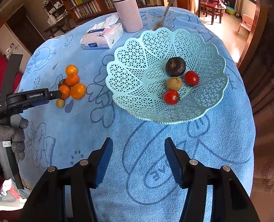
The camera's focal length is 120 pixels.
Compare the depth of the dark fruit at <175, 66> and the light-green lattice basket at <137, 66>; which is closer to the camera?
The dark fruit.
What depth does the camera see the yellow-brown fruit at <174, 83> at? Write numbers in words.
Nineteen centimetres.
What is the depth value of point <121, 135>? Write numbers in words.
Twenty-one centimetres.
